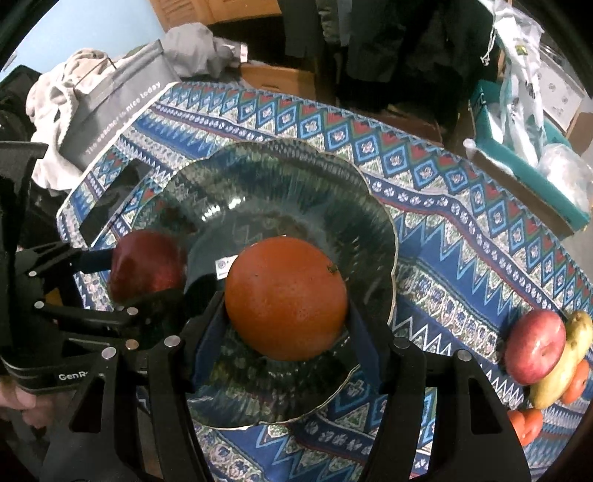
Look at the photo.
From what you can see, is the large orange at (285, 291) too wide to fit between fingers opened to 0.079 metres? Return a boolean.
False

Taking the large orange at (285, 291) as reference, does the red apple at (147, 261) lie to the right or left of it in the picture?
Left.

